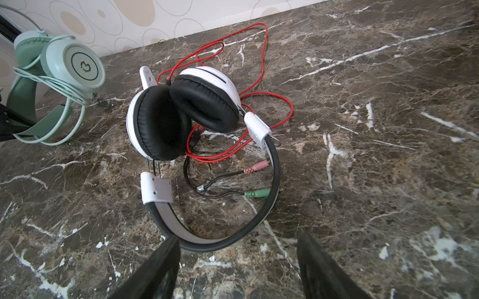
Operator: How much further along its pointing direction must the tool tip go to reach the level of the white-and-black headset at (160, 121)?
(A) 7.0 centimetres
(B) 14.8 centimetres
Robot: B
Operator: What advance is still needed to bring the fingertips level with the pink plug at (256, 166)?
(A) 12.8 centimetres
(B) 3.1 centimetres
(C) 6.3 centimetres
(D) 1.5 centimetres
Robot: A
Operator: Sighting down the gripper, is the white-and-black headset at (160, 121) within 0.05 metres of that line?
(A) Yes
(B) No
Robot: B
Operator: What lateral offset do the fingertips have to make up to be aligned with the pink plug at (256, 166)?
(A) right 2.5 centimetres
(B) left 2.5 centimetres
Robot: A
